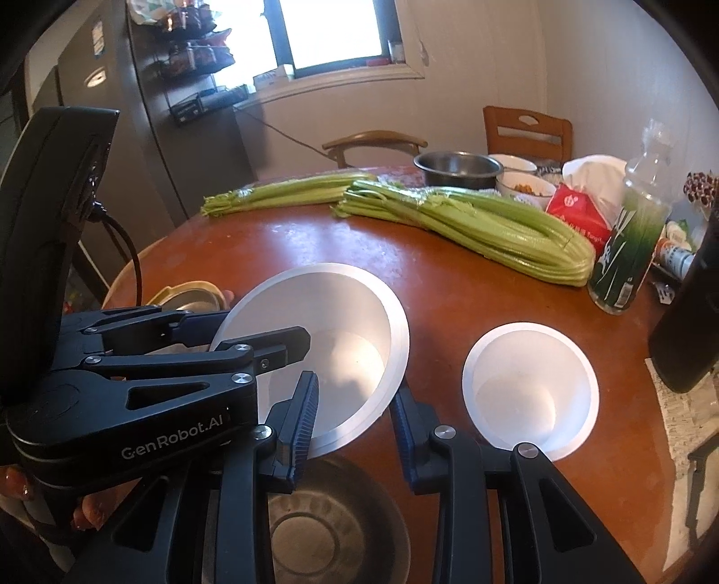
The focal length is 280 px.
So how far is pixel (298,182) from pixel (222,316)? (Unit: inches) Tell me briefly.
Pixel (222,316) lies at a distance from pixel (298,182) of about 16.9 inches.
Tell me the distance from the viewpoint to pixel (392,73). (Unit: inches) Tell me briefly.
From the viewpoint of this photo, pixel (392,73) is 35.3 inches away.
Please determine how far apart pixel (520,217) and pixel (256,220) are. (Unit: inches) Tell me briefly.
The distance separating pixel (520,217) and pixel (256,220) is roughly 18.2 inches.
How far back from the lens is pixel (298,182)? (Unit: inches) Tell me briefly.
The depth of pixel (298,182) is 19.6 inches.
How far back from pixel (450,465) is pixel (520,217) along the optical axis? (Unit: inches) Tell me briefly.
The additional distance from the camera to pixel (520,217), beyond pixel (450,465), is 8.6 inches.
Would pixel (256,220) be more than 8.3 inches from the camera in this shot?
yes
